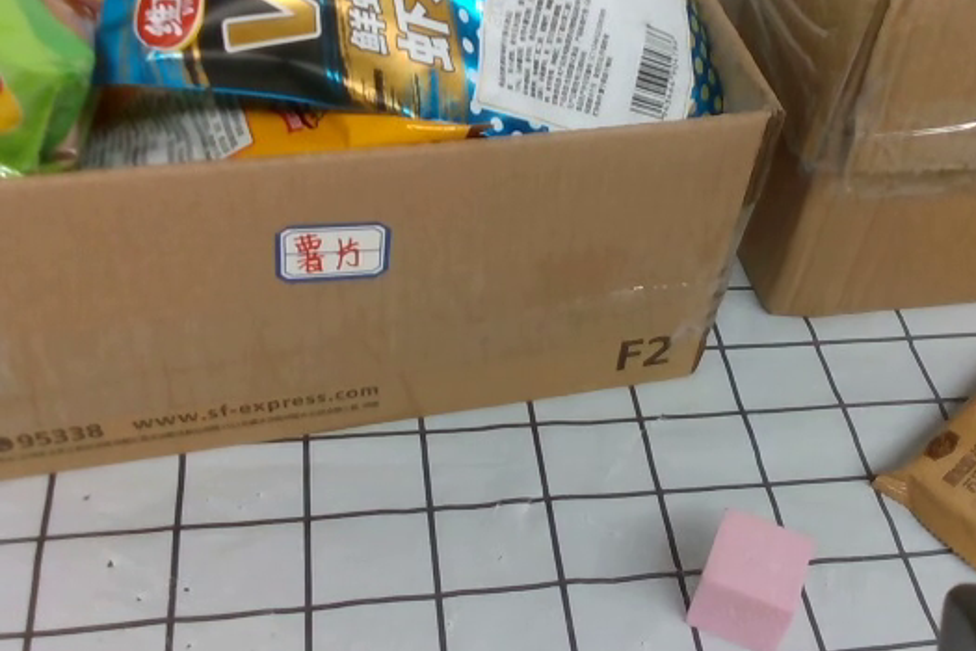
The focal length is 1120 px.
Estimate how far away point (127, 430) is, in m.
0.428
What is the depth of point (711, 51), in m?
0.444
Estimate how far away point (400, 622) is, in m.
0.413
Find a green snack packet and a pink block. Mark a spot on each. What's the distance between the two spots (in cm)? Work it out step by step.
Green snack packet: pixel (47, 30), depth ≈ 31.7 cm
Pink block: pixel (753, 579), depth ≈ 40.3 cm
Offset in the image plane ≈ 27.1 cm
Depth offset = 40.3 − 31.7 = 8.6 cm
Distance = √(offset in the image plane² + depth offset²) = √(27.1² + 8.6²) = 28.4 cm
